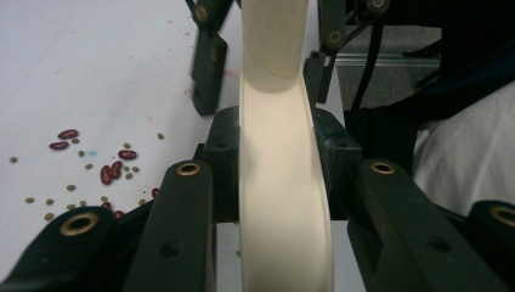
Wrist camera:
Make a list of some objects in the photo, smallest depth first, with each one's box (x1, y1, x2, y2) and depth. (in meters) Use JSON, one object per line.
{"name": "red kidney bean", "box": [101, 165, 112, 185], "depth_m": 0.218}
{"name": "red kidney bean", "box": [111, 161, 123, 179], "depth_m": 0.223}
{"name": "red kidney bean", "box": [118, 150, 137, 161], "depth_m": 0.230}
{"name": "red kidney bean", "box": [58, 129, 79, 140], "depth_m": 0.247}

